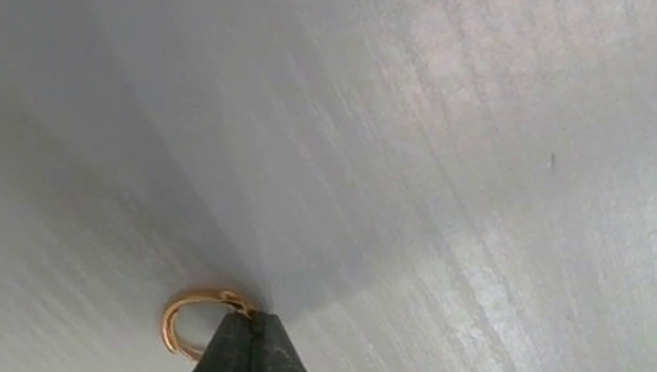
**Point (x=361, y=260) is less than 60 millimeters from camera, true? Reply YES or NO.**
NO

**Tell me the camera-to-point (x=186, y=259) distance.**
137 millimeters

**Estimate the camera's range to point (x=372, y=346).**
154 millimeters

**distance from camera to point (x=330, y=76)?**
120 millimeters

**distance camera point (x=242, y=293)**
143 millimeters

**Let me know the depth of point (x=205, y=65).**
117 millimeters

